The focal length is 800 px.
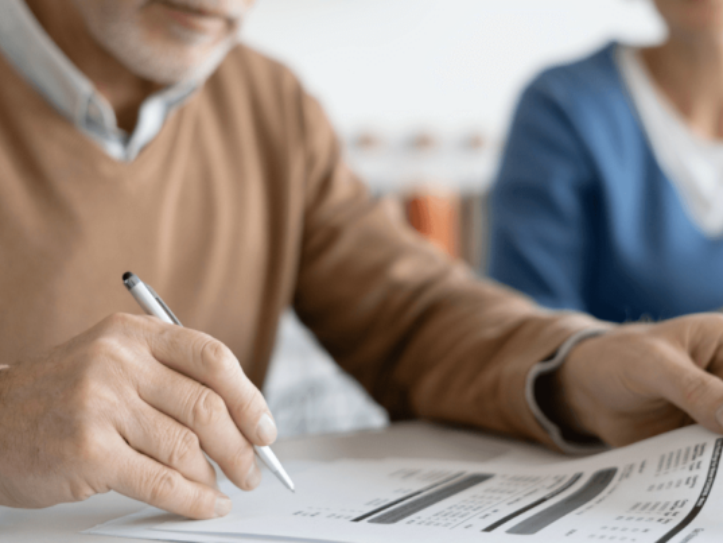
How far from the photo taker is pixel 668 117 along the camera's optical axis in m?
1.27

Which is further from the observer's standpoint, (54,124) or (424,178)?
(424,178)

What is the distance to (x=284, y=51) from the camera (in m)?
2.81

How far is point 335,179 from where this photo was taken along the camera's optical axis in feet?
3.41

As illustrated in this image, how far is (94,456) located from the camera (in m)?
0.45

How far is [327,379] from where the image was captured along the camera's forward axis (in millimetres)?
2581

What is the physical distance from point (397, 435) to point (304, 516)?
285 mm

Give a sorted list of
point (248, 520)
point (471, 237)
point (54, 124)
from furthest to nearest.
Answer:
point (471, 237) > point (54, 124) > point (248, 520)

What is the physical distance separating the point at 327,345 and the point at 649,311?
554 mm

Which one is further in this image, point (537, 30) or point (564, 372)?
point (537, 30)

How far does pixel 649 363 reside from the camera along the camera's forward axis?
0.57 meters

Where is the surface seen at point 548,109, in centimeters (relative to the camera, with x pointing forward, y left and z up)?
(130, -30, 26)

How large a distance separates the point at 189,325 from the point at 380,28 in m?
2.24

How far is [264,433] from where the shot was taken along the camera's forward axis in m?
0.49

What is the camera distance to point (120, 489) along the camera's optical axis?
18.1 inches

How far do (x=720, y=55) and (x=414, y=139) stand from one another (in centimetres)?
176

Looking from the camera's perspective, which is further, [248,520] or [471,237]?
[471,237]

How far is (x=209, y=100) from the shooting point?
98 cm

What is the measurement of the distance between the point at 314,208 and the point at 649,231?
1.83ft

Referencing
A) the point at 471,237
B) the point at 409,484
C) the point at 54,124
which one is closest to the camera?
the point at 409,484

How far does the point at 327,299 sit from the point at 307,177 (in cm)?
16

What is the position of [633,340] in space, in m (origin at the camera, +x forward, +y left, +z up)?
(0.60, -0.20, -0.05)

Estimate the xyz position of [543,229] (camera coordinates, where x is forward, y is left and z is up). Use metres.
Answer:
(1.24, -0.28, 0.06)
